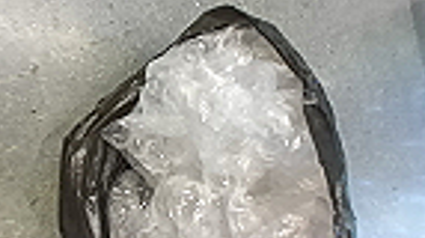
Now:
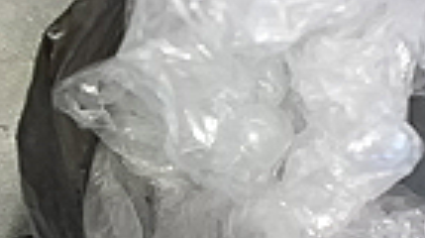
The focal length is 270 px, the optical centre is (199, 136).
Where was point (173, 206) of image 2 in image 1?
out of view
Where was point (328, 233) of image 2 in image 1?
out of view
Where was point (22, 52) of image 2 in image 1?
out of view
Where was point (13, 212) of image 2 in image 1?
out of view
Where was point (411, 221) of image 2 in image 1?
out of view
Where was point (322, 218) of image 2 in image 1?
out of view
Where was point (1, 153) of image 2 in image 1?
out of view
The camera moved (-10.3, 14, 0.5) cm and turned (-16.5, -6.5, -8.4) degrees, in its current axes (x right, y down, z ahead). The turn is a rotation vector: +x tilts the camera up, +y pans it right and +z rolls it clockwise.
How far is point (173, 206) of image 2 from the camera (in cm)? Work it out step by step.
Match in image 1: out of view, so can't triangulate
Depth by eye ~ 18.2 cm
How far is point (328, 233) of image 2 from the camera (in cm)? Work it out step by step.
Match in image 1: out of view, so can't triangulate
Depth by eye ~ 12.2 cm
